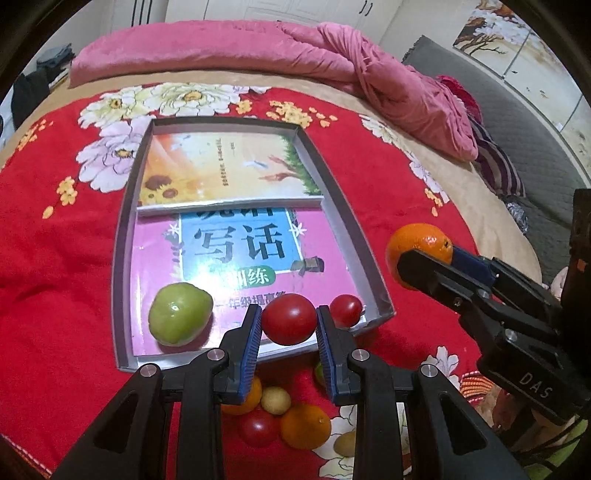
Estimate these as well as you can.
camera to the round red tomato at column 289, row 319 distance pls
Use centimeters.

It's 10.4 cm away.

camera to the point at column 176, row 214 distance pls
Use centimeters.

It's 20.5 cm away.

camera to the point at column 136, row 107 distance pls
Use centimeters.

It's 25.8 cm away.

camera to the point at column 457, row 307 distance pls
Use centimeters.

It's 8.4 cm away.

camera to the point at column 255, row 325 distance pls
Use centimeters.

It's 10.2 cm away.

camera to the point at column 164, row 180 distance pls
Use centimeters.

It's 20.9 cm away.

How far back from the lens is the point at column 217, row 99, in centimeters?

That's 33.1 cm.

At what distance from the camera does the point at column 177, row 189 appear, in centimeters?

Maybe 20.7 cm.

